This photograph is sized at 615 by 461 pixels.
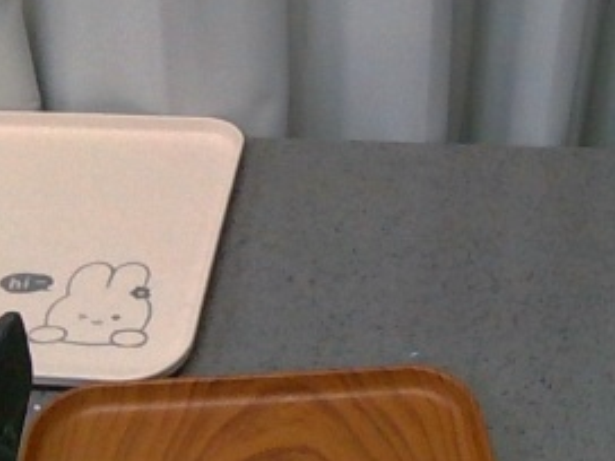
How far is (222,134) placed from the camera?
26.65 inches

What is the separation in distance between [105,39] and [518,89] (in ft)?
1.013

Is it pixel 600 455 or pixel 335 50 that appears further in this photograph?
pixel 335 50

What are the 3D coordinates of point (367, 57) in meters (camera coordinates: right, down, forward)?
(0.044, -0.127, 0.653)

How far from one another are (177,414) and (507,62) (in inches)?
14.32

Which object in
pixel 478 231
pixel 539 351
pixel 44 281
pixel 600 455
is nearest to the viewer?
pixel 600 455

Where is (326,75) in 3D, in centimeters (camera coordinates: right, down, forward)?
(1.4, -11.7, 67.3)

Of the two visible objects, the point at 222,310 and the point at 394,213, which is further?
the point at 394,213

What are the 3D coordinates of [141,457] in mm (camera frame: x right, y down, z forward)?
(-79, 108, 444)

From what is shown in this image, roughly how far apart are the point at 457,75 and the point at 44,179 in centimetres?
31.3

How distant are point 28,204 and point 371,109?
0.258 m

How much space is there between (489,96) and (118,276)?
0.315m

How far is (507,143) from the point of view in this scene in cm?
69.6

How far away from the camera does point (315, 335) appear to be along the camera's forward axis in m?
0.513

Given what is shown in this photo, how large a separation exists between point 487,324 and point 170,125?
295mm

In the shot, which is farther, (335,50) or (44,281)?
(335,50)

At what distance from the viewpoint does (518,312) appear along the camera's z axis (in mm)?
524

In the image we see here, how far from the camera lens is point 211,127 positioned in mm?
679

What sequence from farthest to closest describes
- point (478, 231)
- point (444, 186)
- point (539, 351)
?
point (444, 186), point (478, 231), point (539, 351)

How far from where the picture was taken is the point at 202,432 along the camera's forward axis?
0.455 m

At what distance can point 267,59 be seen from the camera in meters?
0.655

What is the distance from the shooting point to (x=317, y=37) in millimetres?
655

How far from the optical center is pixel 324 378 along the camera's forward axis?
47.3 centimetres
